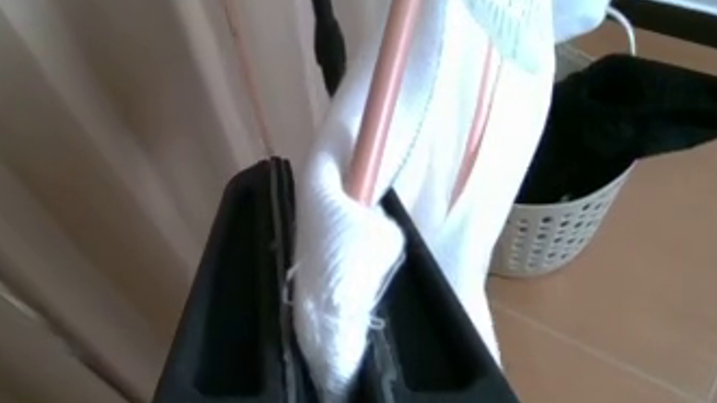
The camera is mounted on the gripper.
estimated depth of the spot at pixel (191, 74) - 90 cm.
sensor-to-spot at pixel (137, 269) distance - 98 cm.
Distance (the spot at pixel (137, 269), the spot at pixel (105, 219)) - 13 cm.
the spot at pixel (105, 219) depth from viewpoint - 88 cm.
camera-nearest of the spot at pixel (96, 315) and the spot at pixel (536, 386) - The spot at pixel (96, 315).
camera-to-spot at pixel (230, 102) distance - 100 cm.
